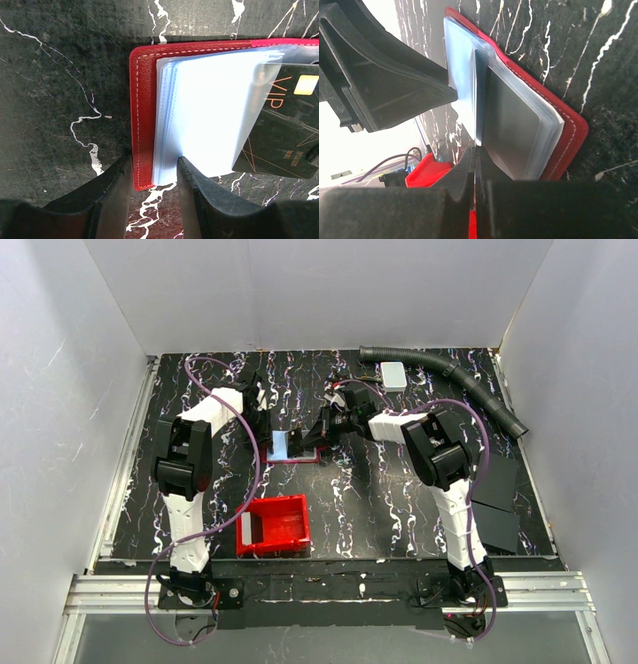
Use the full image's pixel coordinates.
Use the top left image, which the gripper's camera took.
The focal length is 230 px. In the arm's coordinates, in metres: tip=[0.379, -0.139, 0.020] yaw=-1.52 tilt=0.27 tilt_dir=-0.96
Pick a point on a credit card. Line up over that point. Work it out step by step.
Credit card: at (305, 123)
Where the gripper would land: (153, 159)
Gap right in the picture ≈ 0.086 m
Gap up in the picture ≈ 0.028 m
Picture right, in the arm's axes = (cos(yaw), sin(yaw)) = (cos(-1.52), sin(-1.52)) = (0.051, -0.999)
Picture up, in the arm's axes = (-sin(yaw), cos(yaw)) = (0.999, 0.051)
Move = gap right × picture right + gap up × picture up = 0.086 × (0.051, -0.999) + 0.028 × (0.999, 0.051) = (0.032, -0.084) m
Target = tip + move = (0.379, -0.139) + (0.032, -0.084) = (0.411, -0.223) m
Length of the move = √(0.032² + (-0.084)²) = 0.090 m
Lined up already (within 0.02 m)? 0.090 ≥ 0.02, so no
